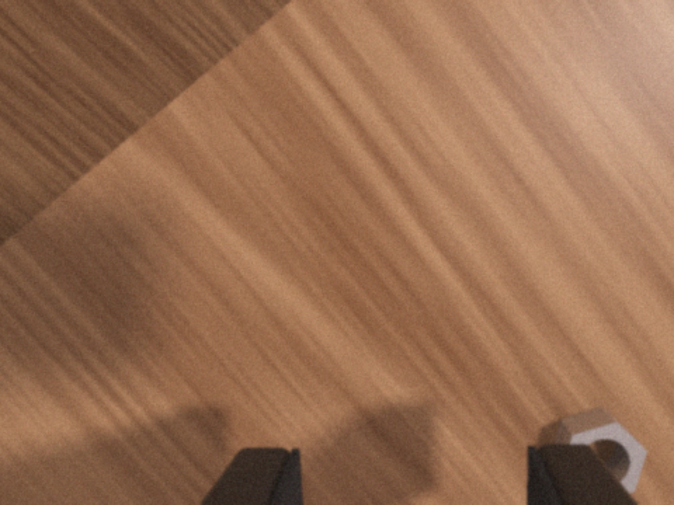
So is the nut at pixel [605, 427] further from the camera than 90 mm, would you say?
Yes.
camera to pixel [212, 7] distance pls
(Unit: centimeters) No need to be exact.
13 cm.
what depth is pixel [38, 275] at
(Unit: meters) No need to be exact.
0.14 m.
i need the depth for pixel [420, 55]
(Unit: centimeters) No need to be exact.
13 cm.
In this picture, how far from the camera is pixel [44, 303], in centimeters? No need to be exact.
14 cm.
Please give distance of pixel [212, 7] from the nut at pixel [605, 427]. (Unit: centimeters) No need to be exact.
12 cm.
